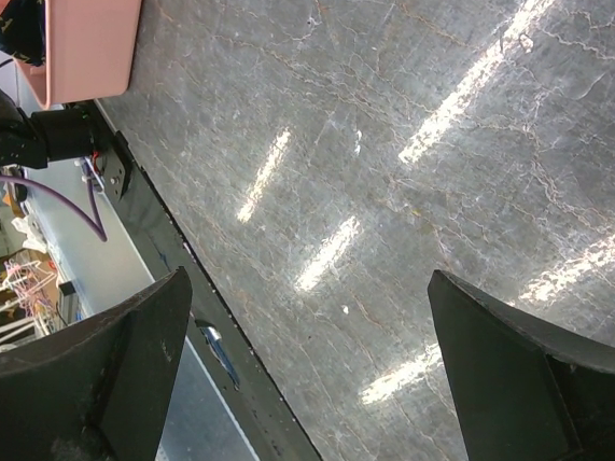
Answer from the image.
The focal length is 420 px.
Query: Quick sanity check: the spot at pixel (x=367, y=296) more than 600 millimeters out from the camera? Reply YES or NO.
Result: NO
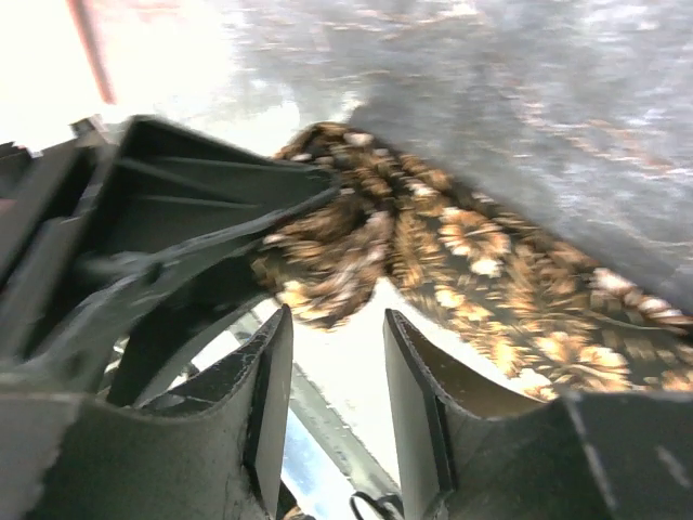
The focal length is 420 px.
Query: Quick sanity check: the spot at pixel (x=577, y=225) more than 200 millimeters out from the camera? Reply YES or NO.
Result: NO
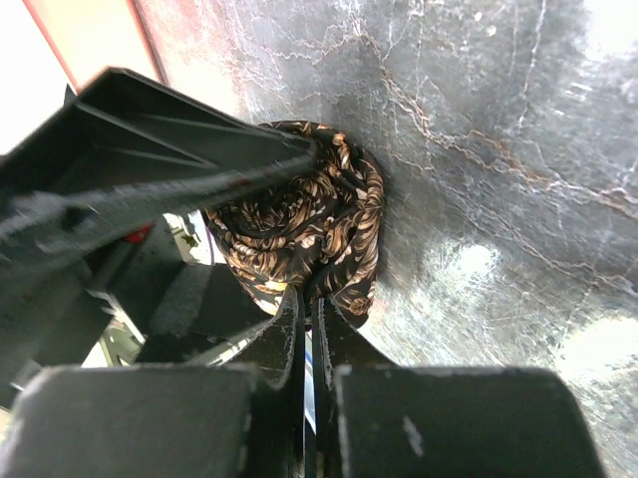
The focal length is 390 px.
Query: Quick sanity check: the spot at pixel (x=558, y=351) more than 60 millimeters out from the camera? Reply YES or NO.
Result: YES
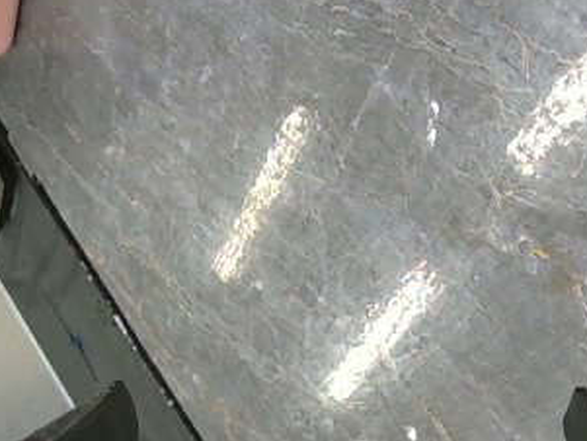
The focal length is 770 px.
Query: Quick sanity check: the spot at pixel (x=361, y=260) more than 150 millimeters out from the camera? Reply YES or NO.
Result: YES
